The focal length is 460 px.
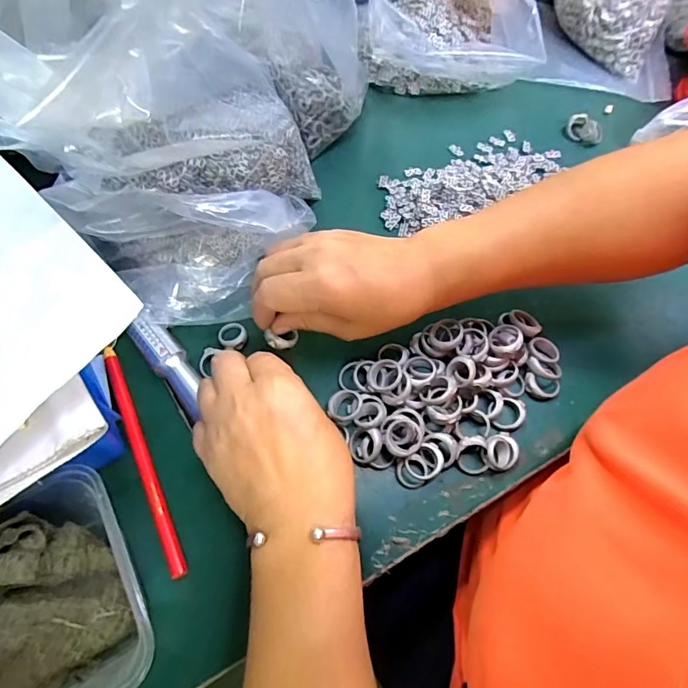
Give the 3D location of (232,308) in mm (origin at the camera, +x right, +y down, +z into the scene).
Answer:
(-82, -26, 337)

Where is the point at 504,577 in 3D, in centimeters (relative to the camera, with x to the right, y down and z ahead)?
(6.9, 10.0, 19.6)

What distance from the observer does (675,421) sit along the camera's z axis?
0.695 feet

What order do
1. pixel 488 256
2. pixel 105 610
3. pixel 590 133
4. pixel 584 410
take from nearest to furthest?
pixel 105 610, pixel 488 256, pixel 584 410, pixel 590 133

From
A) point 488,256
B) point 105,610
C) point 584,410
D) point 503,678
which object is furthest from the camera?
point 584,410

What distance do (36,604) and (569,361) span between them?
0.352 meters

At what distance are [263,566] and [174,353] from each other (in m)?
0.157

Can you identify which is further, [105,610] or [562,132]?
[562,132]

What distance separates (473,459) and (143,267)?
0.262 meters

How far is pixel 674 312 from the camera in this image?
0.380 m

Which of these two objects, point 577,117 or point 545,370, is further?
point 577,117

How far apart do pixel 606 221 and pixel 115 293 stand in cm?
26.4

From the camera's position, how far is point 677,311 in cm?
38.0

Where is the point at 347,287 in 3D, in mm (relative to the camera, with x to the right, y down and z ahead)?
(2, -33, 266)

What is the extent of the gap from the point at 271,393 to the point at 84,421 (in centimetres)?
8.8

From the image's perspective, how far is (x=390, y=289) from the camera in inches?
10.83

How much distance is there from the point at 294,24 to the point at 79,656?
19.75 inches

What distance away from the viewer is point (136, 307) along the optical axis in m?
0.201

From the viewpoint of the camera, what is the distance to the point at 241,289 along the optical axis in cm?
33.5

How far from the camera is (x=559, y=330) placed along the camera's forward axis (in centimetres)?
34.3

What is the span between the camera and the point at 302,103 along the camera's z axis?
0.375 meters

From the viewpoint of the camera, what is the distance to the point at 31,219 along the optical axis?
0.229m

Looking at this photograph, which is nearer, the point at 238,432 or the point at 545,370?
the point at 238,432
